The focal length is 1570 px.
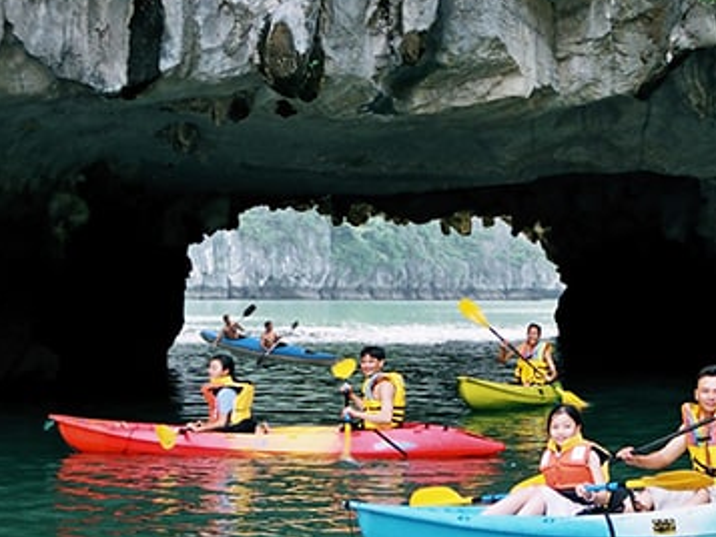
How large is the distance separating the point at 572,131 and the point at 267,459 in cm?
617

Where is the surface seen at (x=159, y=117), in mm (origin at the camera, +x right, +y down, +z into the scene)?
(-2082, -1593, 16909)

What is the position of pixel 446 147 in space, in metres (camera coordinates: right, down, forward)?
(1.08, -1.48, 19.14)

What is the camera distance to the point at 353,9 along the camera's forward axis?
14.9 meters

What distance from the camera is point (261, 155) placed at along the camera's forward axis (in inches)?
785

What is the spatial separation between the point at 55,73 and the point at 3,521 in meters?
4.67

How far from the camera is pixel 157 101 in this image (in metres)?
15.4

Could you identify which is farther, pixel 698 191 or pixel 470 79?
pixel 698 191

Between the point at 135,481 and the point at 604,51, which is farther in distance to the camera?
the point at 604,51

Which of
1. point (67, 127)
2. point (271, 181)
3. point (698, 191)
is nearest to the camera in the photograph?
point (67, 127)

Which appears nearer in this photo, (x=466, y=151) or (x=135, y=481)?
(x=135, y=481)

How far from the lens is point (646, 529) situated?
31.2 feet

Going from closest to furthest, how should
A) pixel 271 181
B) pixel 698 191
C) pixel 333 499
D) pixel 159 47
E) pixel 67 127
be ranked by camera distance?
pixel 333 499
pixel 159 47
pixel 67 127
pixel 271 181
pixel 698 191

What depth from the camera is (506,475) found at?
526 inches

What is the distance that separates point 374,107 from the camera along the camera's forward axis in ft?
52.2

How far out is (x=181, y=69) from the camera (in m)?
14.4

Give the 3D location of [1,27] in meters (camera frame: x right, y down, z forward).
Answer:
(-3.02, -2.05, 13.76)

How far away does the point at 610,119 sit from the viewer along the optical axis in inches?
707

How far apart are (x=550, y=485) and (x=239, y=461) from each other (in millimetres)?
4793

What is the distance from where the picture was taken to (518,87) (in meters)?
15.7

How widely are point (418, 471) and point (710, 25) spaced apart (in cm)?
544

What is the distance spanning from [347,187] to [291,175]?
2.68 meters

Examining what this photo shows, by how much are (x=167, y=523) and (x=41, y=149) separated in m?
8.45
